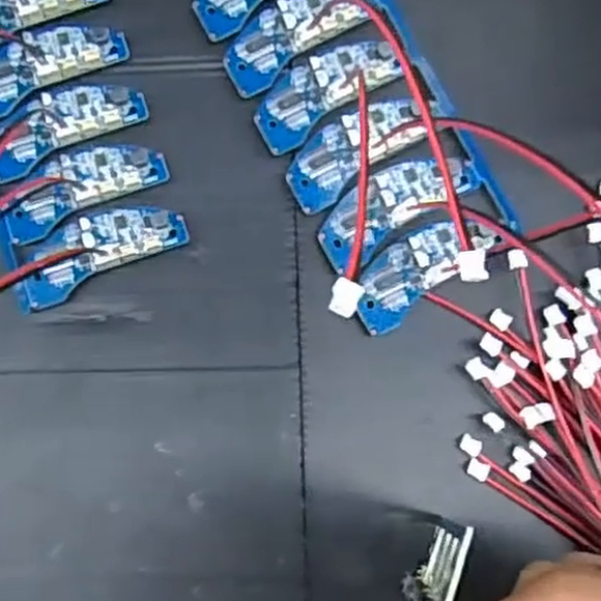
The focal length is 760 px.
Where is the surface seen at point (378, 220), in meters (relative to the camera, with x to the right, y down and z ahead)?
(0.028, -0.030, 0.294)

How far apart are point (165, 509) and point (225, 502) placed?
23mm

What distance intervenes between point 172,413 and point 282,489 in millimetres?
50

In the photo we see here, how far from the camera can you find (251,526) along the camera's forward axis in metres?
0.281

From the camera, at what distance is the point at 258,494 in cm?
28.2

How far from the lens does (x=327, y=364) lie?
29.3 cm

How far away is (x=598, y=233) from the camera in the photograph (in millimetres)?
300

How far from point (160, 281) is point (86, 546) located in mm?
104

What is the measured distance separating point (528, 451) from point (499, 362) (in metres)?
0.034

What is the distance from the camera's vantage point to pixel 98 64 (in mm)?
299

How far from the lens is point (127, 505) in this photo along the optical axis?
276mm

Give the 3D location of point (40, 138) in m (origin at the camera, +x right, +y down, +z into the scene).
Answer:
(-0.102, -0.063, 0.293)

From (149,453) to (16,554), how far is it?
0.063 m

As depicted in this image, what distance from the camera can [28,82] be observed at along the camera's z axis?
0.975 ft

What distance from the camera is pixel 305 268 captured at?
11.69 inches

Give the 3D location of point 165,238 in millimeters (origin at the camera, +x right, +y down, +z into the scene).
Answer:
(-52, -23, 289)

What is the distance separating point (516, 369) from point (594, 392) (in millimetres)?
27

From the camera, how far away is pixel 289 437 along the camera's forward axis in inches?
11.28
